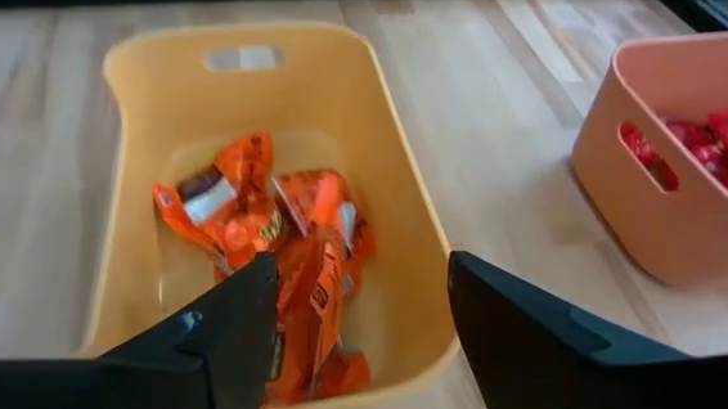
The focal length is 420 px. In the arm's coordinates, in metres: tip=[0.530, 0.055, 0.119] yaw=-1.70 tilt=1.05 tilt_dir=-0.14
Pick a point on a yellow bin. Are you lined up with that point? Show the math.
Yellow bin: pixel (401, 194)
Where the gripper would land if lowered vertically: (356, 386)
Gap right in the image ≈ 0.021 m
Gap up in the image ≈ 0.071 m
Image right, in the arm's axes = (cos(yaw), sin(yaw)) = (cos(-1.70), sin(-1.70)) = (-0.129, -0.992)
Image up, in the arm's axes = (-sin(yaw), cos(yaw)) = (0.992, -0.129)
Move = gap right * image right + gap up * image up = 0.021 * (-0.129, -0.992) + 0.071 * (0.992, -0.129) = (0.068, -0.030) m
New position = tip + move = (0.530, 0.055) + (0.068, -0.030) = (0.598, 0.025) m
Length of the move = sqrt(0.068^2 + (-0.030)^2) = 0.074 m
Lined up (within 0.02 m)? 0.074 >= 0.02, so no
